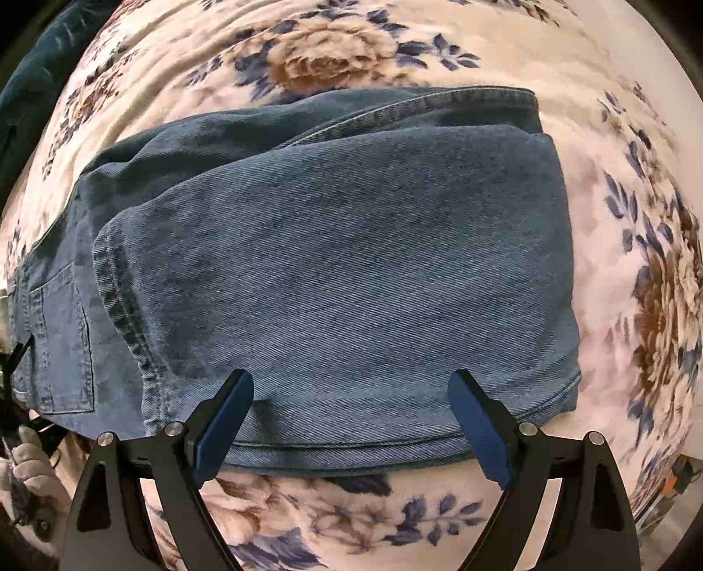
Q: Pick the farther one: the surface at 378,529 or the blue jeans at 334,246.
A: surface at 378,529
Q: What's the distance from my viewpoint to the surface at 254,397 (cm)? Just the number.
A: 12.4
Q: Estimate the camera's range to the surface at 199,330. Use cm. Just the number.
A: 12.8
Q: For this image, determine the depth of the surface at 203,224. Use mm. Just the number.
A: 116
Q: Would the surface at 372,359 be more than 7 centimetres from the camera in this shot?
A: Yes.
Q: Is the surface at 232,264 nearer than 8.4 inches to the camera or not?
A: Yes.
